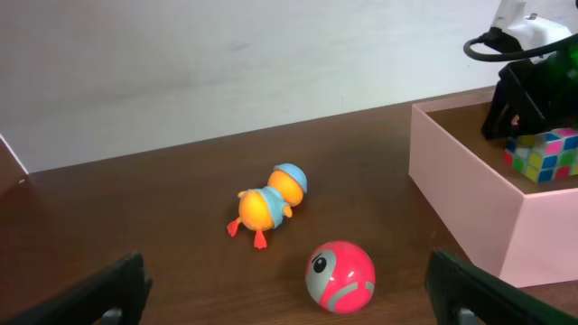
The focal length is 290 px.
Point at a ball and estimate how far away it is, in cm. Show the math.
Location: (340, 273)
Opposite edges: (305, 277), (375, 277)
Size in pixels = 375 - 305 = 70 px
Actual size ≈ 5.6 cm
Distance = focal length · actual size / size in pixels = 290 · 5.6 / 70 = 23.2 cm
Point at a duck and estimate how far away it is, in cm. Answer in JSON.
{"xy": [267, 203], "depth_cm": 33.6}
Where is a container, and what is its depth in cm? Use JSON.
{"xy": [461, 203], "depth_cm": 27.1}
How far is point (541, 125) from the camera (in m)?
0.27
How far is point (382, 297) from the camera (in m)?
0.26
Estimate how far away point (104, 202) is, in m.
0.48
